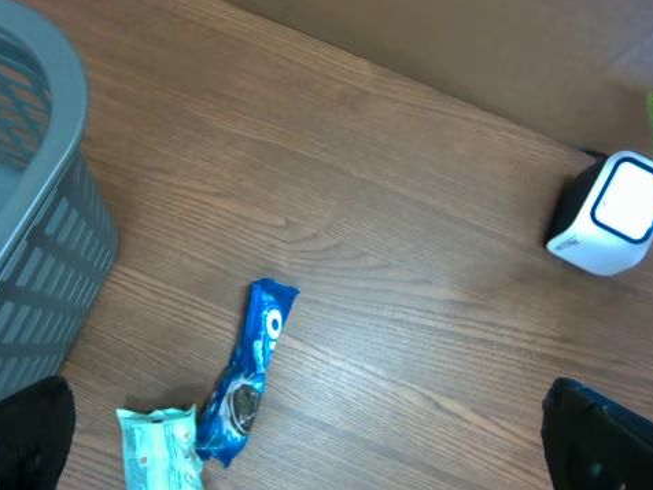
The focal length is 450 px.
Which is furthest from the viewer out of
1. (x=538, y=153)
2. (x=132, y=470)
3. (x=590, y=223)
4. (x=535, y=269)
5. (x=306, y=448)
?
(x=538, y=153)

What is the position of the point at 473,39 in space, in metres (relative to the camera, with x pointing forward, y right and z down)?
(0.533, 0.173, -0.243)

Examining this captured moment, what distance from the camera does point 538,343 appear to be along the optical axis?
534mm

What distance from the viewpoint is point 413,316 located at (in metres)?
0.52

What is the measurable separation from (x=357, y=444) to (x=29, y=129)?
42.8cm

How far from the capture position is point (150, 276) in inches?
18.66

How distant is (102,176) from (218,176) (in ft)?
0.43

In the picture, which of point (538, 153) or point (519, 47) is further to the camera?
point (538, 153)

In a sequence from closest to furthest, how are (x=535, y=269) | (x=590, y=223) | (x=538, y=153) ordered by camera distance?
(x=590, y=223) → (x=535, y=269) → (x=538, y=153)

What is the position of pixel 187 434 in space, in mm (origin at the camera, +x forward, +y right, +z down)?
(409, -131, 178)

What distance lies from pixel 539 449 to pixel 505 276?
495mm

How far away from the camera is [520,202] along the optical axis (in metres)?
0.58

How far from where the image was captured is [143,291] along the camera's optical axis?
46.8 centimetres

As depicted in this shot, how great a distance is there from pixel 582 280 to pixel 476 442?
244 millimetres

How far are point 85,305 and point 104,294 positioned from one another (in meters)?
0.05

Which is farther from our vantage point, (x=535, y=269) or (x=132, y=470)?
(x=535, y=269)

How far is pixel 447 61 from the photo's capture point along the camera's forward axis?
1.884ft

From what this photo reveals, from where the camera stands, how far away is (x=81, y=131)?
0.736 ft

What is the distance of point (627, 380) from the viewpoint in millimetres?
541

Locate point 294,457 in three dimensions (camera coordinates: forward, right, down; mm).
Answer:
(450, -33, 217)

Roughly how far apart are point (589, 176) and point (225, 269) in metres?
0.45

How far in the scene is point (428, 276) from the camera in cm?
53.3

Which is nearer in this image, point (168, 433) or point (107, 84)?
point (168, 433)
